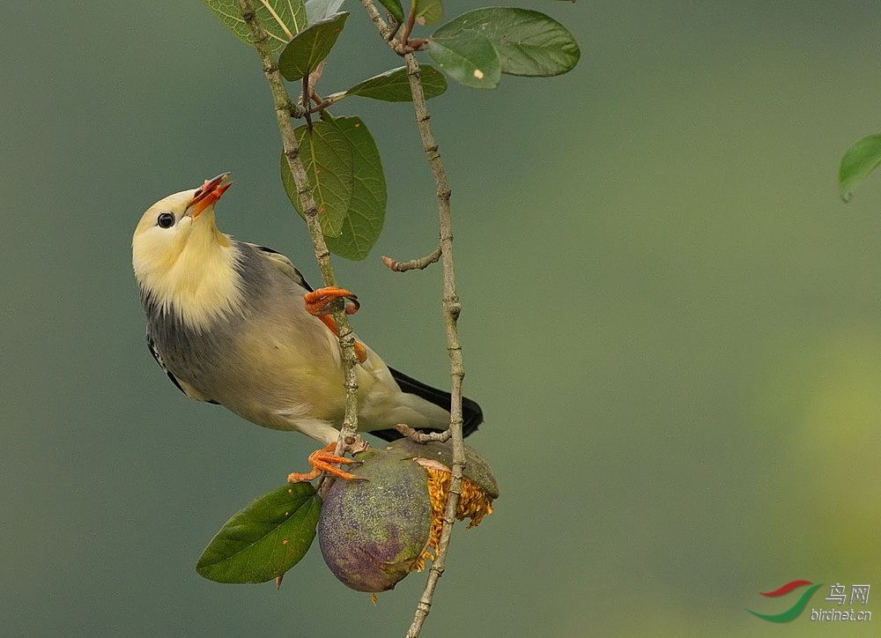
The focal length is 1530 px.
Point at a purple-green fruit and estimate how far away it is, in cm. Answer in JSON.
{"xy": [396, 512], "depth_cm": 67.5}
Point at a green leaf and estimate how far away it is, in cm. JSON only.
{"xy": [520, 39], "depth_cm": 67.2}
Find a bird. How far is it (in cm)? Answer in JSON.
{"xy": [263, 334], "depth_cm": 81.2}
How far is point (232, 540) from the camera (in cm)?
68.0
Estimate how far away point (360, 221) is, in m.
0.781
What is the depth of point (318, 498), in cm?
71.0
